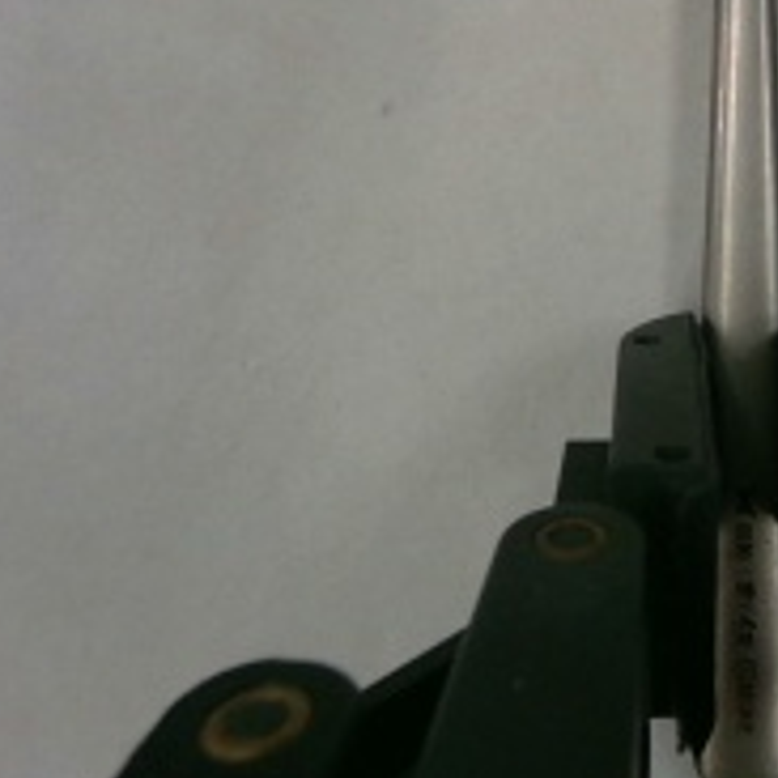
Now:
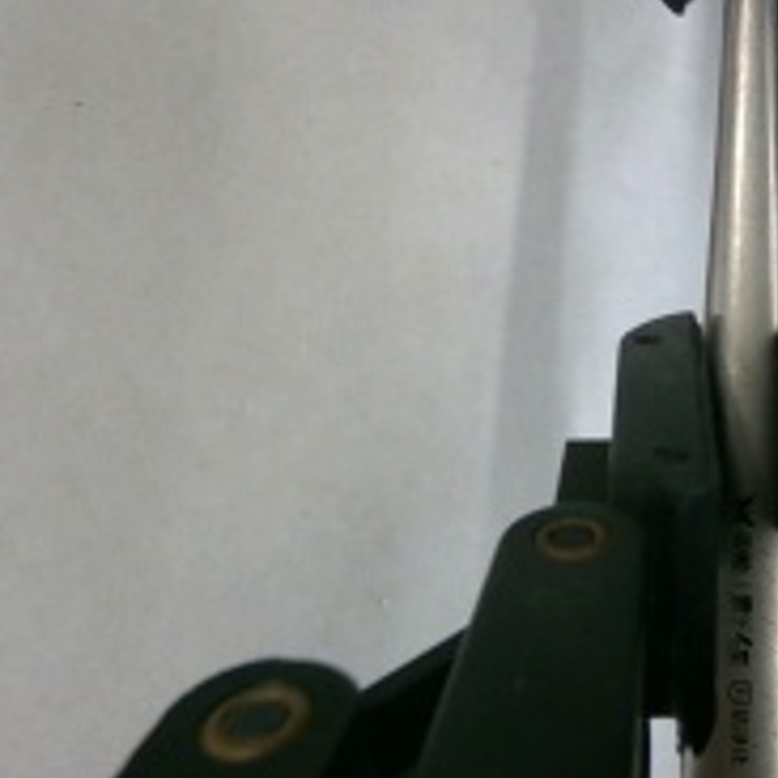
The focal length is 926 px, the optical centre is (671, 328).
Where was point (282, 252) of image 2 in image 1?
out of view
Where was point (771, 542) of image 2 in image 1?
moved
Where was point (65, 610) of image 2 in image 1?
[451, 353]
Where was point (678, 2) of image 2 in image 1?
moved
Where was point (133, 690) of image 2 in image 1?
[512, 475]
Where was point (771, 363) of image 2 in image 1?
on the gripper
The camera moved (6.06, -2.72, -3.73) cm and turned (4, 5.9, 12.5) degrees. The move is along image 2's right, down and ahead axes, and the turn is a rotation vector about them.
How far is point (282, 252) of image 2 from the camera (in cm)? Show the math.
Match in image 1: out of view, so can't triangulate
Depth ≈ 15.1 cm
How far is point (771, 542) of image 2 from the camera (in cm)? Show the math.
Match in image 1: it moved, so can't triangulate
Depth ≈ 9.3 cm
